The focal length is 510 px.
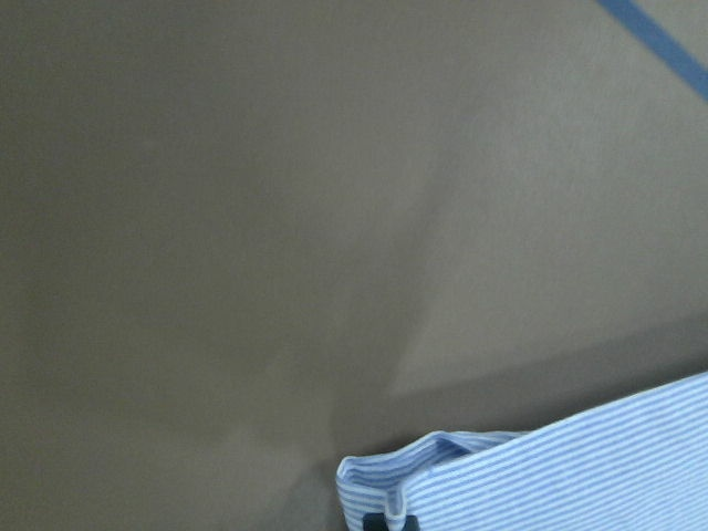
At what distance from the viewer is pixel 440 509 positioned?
0.17 metres

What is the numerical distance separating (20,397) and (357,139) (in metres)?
0.14

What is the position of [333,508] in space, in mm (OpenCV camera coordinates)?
(-8, 87, 186)

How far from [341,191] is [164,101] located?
67 millimetres

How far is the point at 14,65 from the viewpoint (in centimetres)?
16.2

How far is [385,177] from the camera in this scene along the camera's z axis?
0.19 metres

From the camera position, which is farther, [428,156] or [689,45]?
[689,45]

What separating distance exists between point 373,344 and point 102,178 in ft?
0.35

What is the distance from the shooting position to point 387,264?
0.19 m

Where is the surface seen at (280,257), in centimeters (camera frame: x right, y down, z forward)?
(-2.6, -0.4, 18.1)

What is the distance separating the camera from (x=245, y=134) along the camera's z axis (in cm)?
17.8

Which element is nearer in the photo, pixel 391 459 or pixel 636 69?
pixel 391 459

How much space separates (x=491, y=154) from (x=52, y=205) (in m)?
0.16

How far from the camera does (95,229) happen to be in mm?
168

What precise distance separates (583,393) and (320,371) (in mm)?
108

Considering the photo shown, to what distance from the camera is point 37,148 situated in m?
0.16

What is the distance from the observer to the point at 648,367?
21.4 centimetres

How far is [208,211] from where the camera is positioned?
0.577 ft

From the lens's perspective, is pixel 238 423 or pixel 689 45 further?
pixel 689 45

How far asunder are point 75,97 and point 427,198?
4.89 inches

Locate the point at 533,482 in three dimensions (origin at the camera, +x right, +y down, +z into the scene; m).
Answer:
(0.064, 0.076, 0.183)
